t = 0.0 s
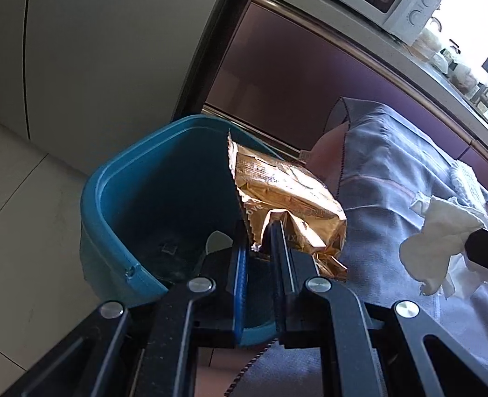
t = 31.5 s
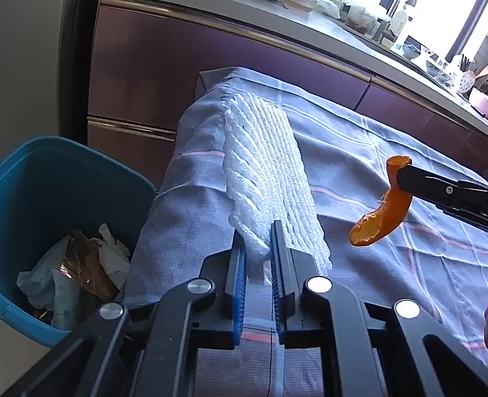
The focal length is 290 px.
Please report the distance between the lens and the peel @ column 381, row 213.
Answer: 18.9 cm from the camera.
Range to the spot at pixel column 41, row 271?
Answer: 28.1 cm.
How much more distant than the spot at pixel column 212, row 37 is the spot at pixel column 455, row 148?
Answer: My estimate is 44.9 cm.
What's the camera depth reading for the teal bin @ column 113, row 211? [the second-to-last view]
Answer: 26.0 cm from the camera.
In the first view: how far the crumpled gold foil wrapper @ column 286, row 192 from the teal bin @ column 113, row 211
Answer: My estimate is 19.2 cm.
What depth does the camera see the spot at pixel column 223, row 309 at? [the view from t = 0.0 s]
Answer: Around 7.9 cm.
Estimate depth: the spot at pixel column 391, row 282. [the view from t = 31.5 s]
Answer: Looks like 23.3 cm.
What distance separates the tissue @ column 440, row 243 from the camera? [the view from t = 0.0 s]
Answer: Looks like 14.8 cm.
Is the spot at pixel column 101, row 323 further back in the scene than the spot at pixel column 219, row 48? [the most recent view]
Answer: No.
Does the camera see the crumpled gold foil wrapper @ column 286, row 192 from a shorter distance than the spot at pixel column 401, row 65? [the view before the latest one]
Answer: Yes.
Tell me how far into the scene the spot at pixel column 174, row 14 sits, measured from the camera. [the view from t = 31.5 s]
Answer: The spot at pixel column 174, row 14 sits about 49.3 cm away.
